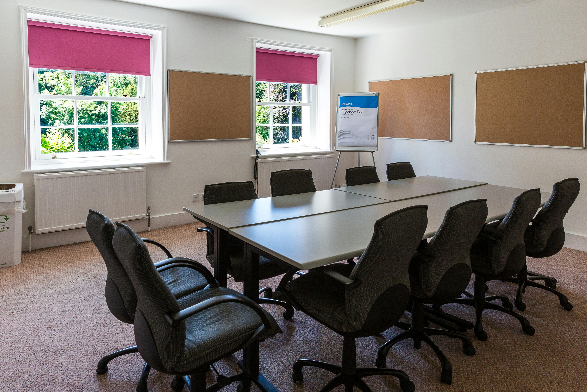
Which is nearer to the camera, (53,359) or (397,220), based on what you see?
(397,220)

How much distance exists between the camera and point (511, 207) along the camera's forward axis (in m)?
3.02

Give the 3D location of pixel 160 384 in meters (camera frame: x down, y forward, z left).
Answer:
(1.06, 2.38, 0.75)

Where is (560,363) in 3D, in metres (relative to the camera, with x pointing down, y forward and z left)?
(1.04, 2.63, -1.66)

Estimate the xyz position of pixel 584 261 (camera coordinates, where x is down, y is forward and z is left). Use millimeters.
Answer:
(698, 4531, -3118)

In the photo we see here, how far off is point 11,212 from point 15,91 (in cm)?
132

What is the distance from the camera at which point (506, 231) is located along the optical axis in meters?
2.76

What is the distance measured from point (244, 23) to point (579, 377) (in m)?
5.55

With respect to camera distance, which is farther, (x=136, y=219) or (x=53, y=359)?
(x=136, y=219)

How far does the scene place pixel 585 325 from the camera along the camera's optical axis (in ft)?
10.2

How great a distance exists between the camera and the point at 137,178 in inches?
209

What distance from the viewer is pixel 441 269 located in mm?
2426

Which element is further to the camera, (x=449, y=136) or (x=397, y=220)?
(x=449, y=136)

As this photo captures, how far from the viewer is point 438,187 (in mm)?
4223

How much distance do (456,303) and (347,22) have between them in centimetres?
438

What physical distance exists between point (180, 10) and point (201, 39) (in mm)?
432

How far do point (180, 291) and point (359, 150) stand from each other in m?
4.83

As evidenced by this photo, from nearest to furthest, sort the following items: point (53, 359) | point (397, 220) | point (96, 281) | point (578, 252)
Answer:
1. point (397, 220)
2. point (53, 359)
3. point (96, 281)
4. point (578, 252)

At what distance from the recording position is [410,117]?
6.57 metres

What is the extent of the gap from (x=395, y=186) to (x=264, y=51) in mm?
3445

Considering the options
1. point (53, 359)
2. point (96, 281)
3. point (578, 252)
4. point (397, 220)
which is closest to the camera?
point (397, 220)

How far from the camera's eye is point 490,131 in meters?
5.56

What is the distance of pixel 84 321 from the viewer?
311cm
